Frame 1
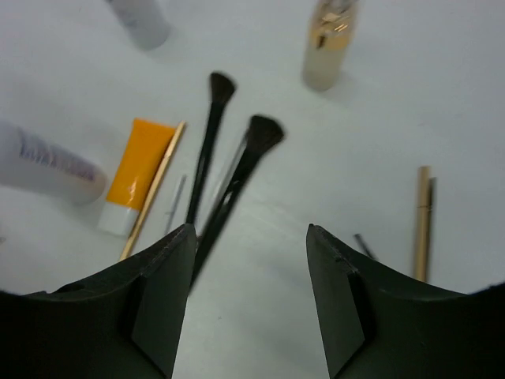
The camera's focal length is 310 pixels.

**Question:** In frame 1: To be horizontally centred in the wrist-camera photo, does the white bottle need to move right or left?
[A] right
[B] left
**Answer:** [A] right

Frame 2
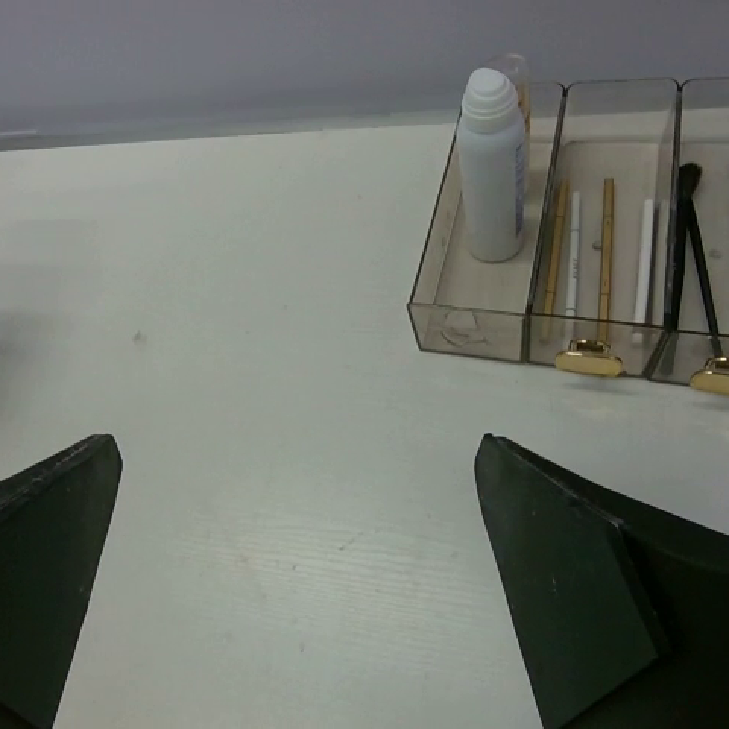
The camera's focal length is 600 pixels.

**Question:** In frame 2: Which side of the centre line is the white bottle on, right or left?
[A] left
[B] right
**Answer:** [B] right

